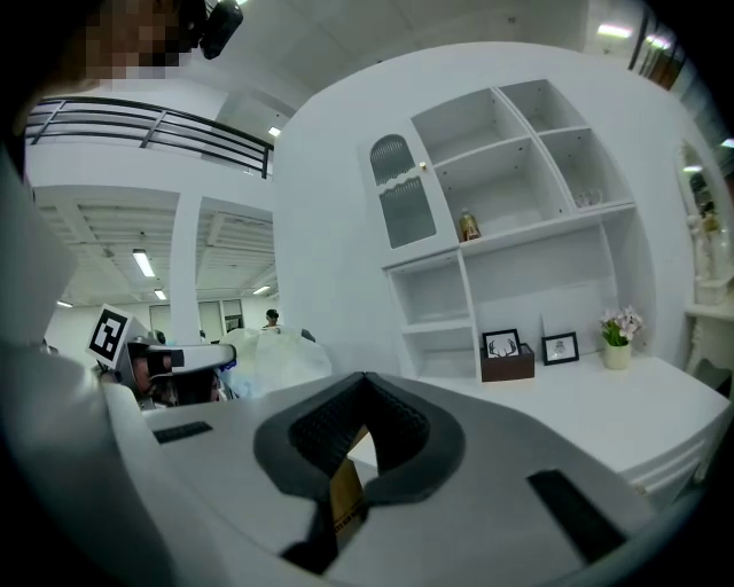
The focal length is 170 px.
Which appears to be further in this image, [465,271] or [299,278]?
[299,278]

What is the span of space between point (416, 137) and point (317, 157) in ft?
3.628

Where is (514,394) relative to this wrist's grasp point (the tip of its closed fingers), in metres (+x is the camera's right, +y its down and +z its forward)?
(0.477, 0.280, 0.297)

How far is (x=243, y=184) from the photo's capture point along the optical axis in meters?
1.506

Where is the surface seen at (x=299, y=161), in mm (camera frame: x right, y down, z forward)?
(-672, -1296, 1426)

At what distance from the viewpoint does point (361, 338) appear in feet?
3.443

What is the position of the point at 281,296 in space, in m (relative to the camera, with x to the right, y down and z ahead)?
(-0.852, 0.055, 1.619)

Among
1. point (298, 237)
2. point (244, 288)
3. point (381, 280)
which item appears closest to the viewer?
point (381, 280)

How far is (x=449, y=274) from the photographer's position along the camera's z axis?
29.48 inches

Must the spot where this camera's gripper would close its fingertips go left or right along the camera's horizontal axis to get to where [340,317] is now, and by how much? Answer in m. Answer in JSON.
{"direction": "left", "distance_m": 0.177}

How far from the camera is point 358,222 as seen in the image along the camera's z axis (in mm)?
1033

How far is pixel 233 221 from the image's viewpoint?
1.971m

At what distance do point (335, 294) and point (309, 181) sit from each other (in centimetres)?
103.3

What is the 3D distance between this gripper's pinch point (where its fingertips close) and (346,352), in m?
1.090

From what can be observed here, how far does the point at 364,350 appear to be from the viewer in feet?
3.420

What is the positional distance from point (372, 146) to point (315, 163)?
2.884 feet

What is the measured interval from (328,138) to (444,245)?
4.781 ft

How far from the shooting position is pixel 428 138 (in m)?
0.694

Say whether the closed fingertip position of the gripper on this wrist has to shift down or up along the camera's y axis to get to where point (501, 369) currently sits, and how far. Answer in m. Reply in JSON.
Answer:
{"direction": "down", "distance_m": 0.231}

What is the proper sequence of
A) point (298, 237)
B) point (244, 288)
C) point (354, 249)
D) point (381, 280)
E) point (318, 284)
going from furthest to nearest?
point (244, 288) > point (298, 237) > point (318, 284) > point (354, 249) > point (381, 280)

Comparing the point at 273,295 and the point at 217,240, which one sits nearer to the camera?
the point at 217,240

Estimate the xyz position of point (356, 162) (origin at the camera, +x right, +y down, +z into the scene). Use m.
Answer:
(-0.077, -0.881, 1.025)

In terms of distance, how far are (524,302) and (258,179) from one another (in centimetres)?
262.5

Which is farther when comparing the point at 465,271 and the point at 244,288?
the point at 244,288

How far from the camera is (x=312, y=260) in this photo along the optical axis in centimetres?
130.2

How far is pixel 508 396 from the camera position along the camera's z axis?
410 mm

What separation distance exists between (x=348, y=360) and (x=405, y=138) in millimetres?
1274
